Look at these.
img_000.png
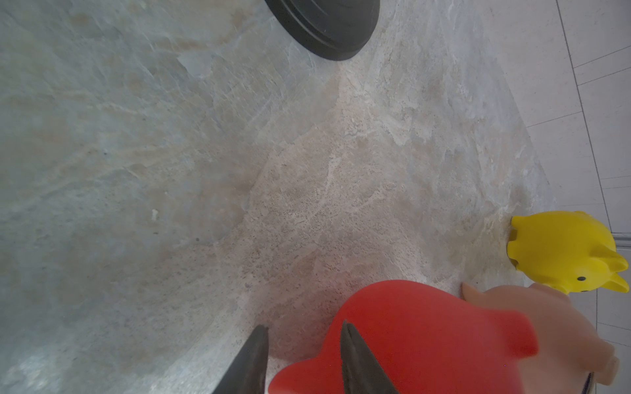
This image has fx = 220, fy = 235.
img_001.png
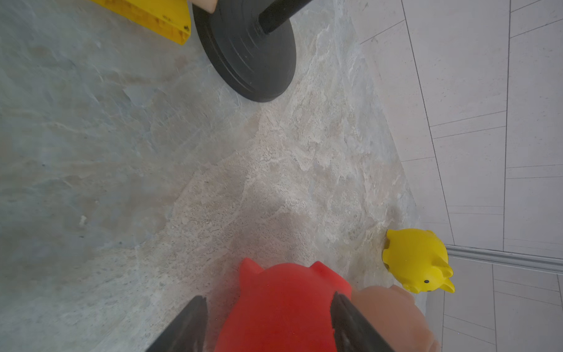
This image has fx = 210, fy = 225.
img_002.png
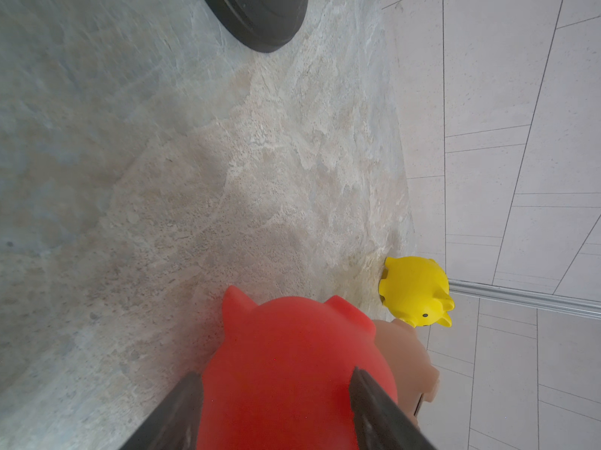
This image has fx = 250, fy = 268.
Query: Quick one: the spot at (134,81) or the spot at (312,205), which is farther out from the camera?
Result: spot at (312,205)
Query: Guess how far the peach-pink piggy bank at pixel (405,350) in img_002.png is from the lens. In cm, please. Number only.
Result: 26.4
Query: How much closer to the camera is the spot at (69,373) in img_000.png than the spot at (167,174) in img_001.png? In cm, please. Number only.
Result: 5.3
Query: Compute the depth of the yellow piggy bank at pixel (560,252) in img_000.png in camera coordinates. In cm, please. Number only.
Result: 30.7
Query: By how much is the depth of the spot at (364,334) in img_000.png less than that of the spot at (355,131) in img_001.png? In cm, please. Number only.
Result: 24.7
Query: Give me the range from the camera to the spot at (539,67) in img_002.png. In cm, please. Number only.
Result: 39.4
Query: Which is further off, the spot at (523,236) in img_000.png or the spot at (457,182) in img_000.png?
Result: spot at (523,236) in img_000.png
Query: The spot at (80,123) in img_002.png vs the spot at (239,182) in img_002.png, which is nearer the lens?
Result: spot at (80,123) in img_002.png
